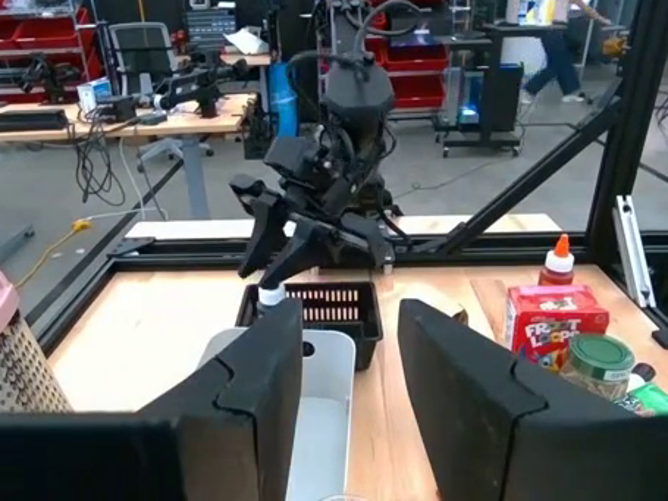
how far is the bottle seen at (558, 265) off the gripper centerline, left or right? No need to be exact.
0.24 meters to the right
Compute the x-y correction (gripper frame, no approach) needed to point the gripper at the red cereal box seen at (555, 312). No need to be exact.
0.18 meters to the right, 0.12 meters down
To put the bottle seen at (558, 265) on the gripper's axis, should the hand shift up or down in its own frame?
down
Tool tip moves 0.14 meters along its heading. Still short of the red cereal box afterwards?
yes
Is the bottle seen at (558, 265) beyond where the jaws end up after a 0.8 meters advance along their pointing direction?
no
